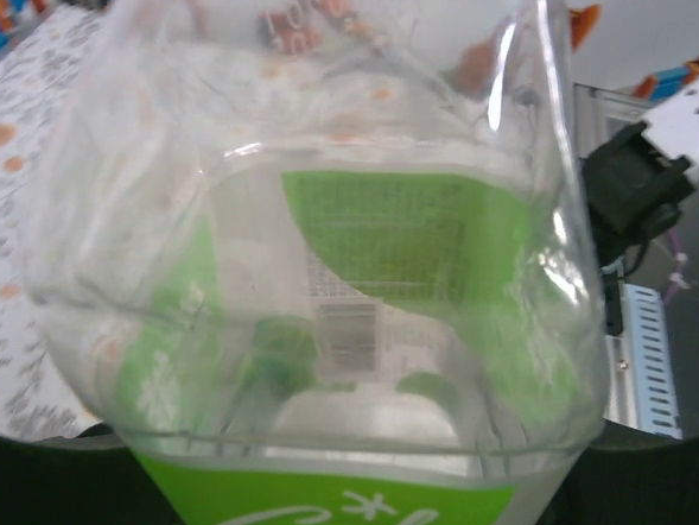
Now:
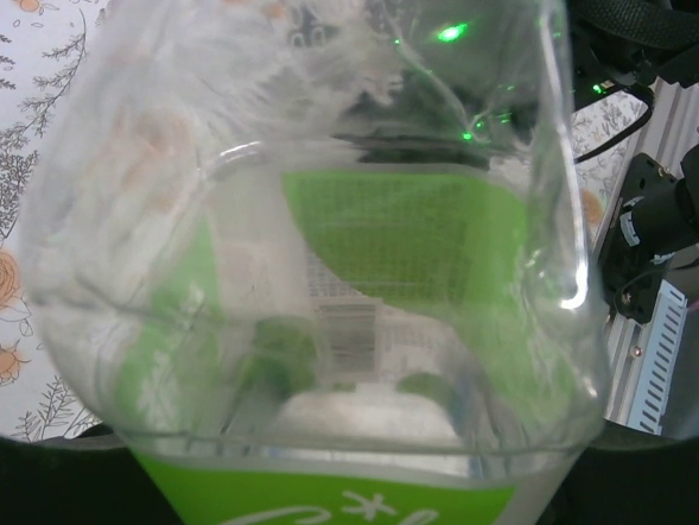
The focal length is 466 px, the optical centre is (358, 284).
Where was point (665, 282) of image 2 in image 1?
[627, 285]
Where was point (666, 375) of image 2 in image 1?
[664, 375]
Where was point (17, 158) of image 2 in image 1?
[24, 417]
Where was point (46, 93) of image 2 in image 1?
[35, 354]
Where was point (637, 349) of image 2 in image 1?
[623, 362]
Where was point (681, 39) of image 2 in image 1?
moved
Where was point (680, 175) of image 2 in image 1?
hidden
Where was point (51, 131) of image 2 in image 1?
[45, 383]
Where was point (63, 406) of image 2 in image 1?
out of view
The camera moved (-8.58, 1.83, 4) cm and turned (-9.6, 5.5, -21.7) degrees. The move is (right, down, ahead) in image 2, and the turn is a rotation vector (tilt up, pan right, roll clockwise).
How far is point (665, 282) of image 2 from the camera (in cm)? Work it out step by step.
Same point in image 1: (627, 285)
Lens distortion: small
With the camera's turn undone = (627, 285) rotated by (9.6, -5.5, 21.7) degrees = (566, 297)
Shift in x = 566 - 665 = -99 px
Pixels from centre = 566 - 358 = 208 px
Depth = (focal length * move right - pixels from centre * move ahead) / shift = (466 * (-8.58) - 208 * 4) / (-99) = (-3998.28 - 832) / (-99) = -4830.28 / (-99) = 48.8 cm
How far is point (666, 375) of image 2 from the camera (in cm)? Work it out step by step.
Same point in image 1: (664, 375)
Lens distortion: small
With the camera's turn undone = (664, 375) rotated by (9.6, -5.5, 21.7) degrees = (560, 384)
Shift in x = 560 - 666 = -106 px
Pixels from centre = 560 - 358 = 202 px
Depth = (focal length * move right - pixels from centre * move ahead) / shift = (466 * (-8.58) - 202 * 4) / (-106) = (-3998.28 - 808) / (-106) = -4806.28 / (-106) = 45.3 cm
